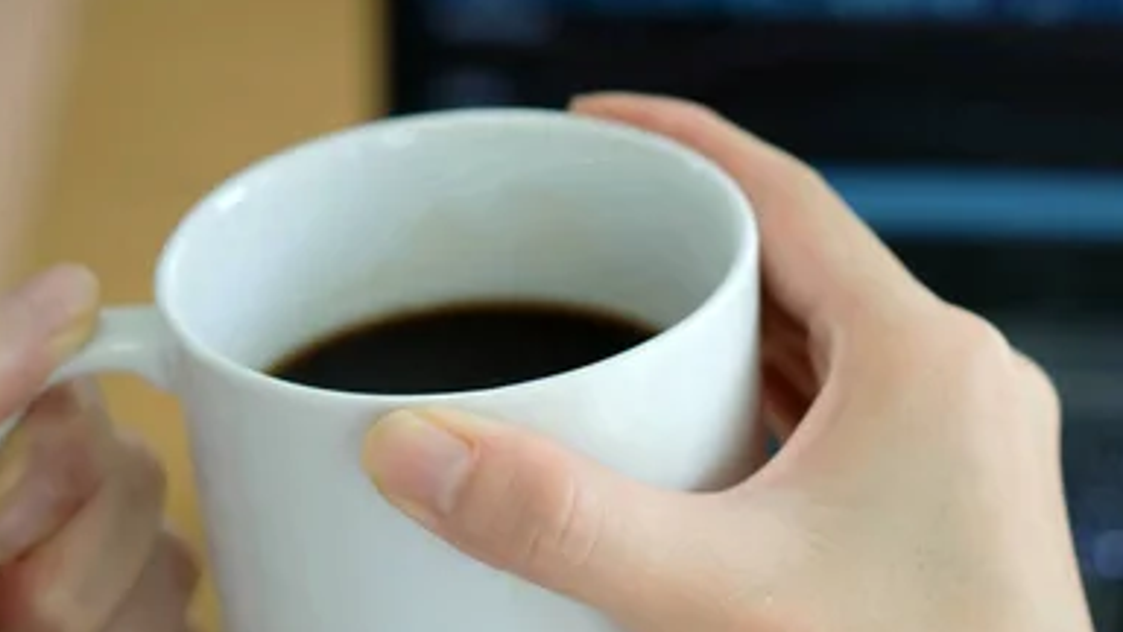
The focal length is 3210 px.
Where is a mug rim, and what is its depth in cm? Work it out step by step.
Pixel: (451, 121)
Edges: (153, 279), (750, 203)
Apparent span = √((750 - 153)² + (279 - 203)²) = 602 px
True span ≈ 7.8 cm
Distance from the camera = focal length · true span / apparent span = 3210 · 7.8 / 602 = 41.6 cm
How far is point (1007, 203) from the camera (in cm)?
66.0
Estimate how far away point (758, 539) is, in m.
0.42
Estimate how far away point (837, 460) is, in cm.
43.1
